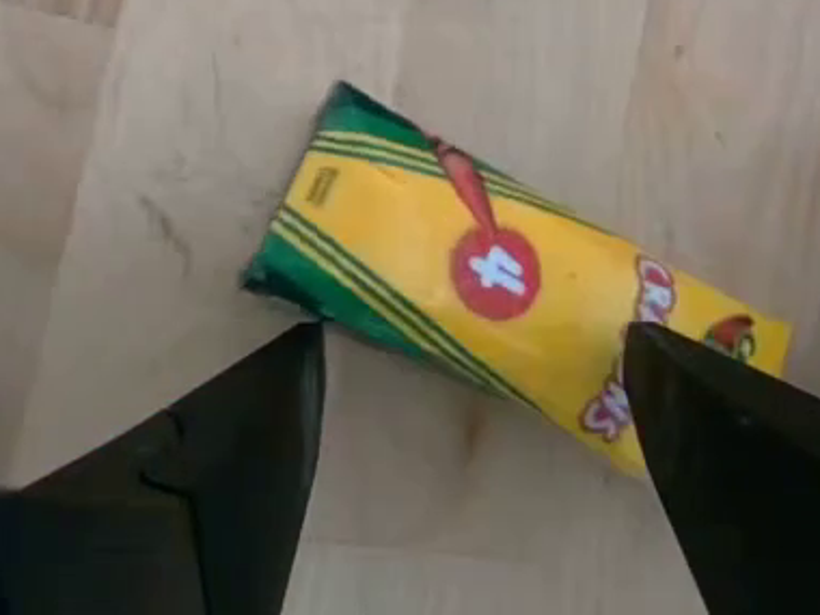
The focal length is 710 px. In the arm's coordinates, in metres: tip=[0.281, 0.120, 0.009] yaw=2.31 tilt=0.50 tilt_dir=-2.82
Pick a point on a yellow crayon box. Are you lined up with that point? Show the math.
Yellow crayon box: at (516, 288)
Where the gripper would land: (479, 348)
Gap right in the picture ~ 0.006 m
Gap up in the picture ~ 0.009 m
Picture right, in the arm's axes = (cos(yaw), sin(yaw)) = (cos(2.31), sin(2.31)) = (-0.674, 0.739)
Picture up, in the arm's axes = (-sin(yaw), cos(yaw)) = (-0.739, -0.674)
Move = gap right * picture right + gap up * picture up = 0.006 * (-0.674, 0.739) + 0.009 * (-0.739, -0.674) = (-0.011, -0.002) m
Goal = tip + move = (0.281, 0.120) + (-0.011, -0.002) = (0.270, 0.118) m
Length of the move = sqrt((-0.011)**2 + (-0.002)**2) = 0.011 m
Lined up (within 0.02 m)? 0.011 < 0.02, so yes
